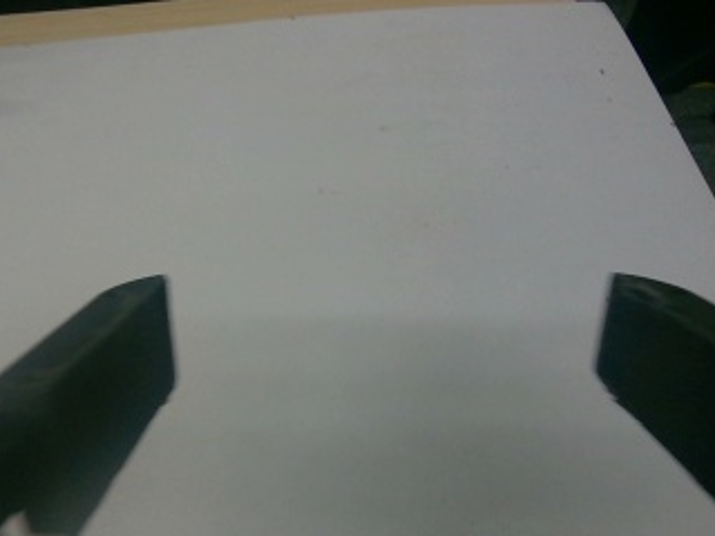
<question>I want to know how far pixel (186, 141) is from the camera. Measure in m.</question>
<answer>0.258 m</answer>
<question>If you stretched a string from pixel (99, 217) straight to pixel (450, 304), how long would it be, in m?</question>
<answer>0.171 m</answer>
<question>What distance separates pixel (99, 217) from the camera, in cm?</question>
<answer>23.1 cm</answer>
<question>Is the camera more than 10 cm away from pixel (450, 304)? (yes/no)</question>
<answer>yes</answer>
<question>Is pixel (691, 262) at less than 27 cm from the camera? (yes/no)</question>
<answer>yes</answer>
